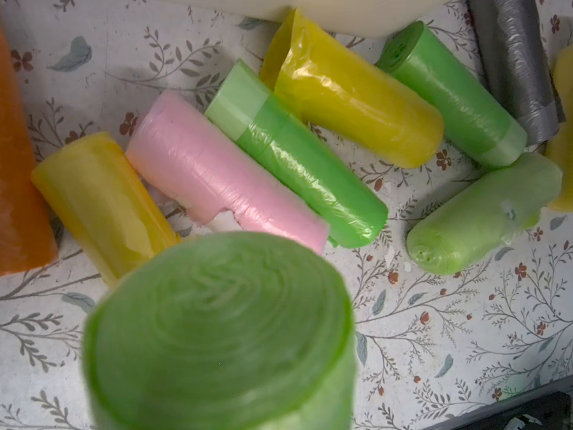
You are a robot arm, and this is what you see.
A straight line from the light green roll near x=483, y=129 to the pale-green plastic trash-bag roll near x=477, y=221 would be 7.7 centimeters long.
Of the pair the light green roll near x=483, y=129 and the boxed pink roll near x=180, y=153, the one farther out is the light green roll.
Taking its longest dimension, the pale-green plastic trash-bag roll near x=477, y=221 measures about 15.1 centimeters.
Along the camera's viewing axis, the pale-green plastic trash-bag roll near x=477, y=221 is 24.9 centimeters out.
